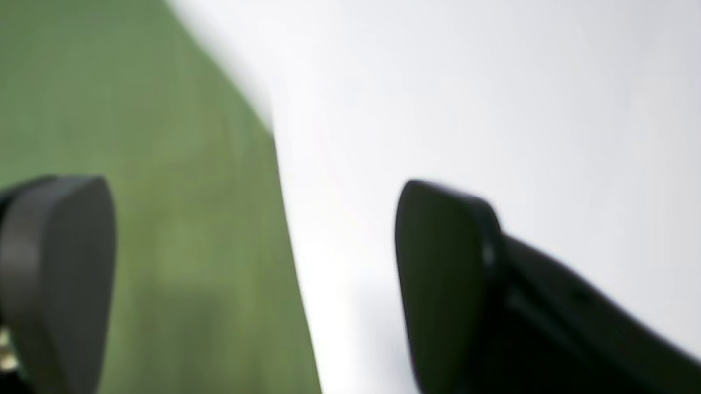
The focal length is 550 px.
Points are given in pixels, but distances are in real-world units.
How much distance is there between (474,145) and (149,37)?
145mm

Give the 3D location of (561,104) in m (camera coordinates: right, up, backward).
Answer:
(0.084, 0.037, -0.249)

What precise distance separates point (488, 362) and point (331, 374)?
13.0 centimetres

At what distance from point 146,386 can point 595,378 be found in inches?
6.72

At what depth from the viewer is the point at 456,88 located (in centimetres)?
24.5

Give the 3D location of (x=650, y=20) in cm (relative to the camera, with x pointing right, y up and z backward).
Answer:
(12.5, 7.4, -26.7)

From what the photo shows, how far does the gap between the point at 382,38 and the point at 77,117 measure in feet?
0.442

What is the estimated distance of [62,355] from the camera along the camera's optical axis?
3.00 inches

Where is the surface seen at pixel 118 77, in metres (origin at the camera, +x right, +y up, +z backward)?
(-0.099, 0.051, -0.225)

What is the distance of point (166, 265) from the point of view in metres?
0.204

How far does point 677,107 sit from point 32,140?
0.268 m

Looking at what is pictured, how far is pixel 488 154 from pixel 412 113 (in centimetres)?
3.5

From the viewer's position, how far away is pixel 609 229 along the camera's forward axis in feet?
0.770

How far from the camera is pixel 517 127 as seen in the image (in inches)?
9.58

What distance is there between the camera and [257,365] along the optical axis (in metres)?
0.200

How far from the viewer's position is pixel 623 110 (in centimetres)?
25.2

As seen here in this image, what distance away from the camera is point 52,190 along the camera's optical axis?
8.1 centimetres

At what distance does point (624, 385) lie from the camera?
2.48 inches
